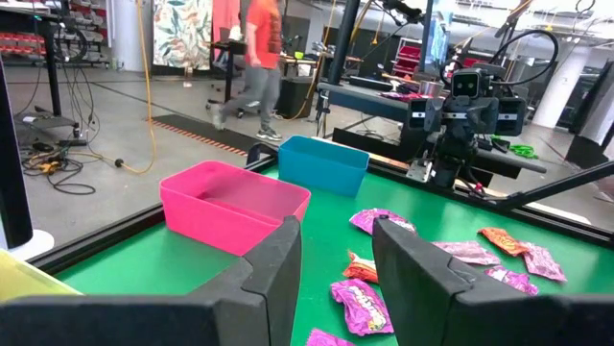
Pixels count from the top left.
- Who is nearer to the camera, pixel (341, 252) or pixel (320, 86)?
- Pixel (341, 252)
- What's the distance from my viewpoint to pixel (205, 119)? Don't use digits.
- Three hundred ninety centimetres
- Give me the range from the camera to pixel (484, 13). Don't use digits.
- Three hundred eighty-five centimetres
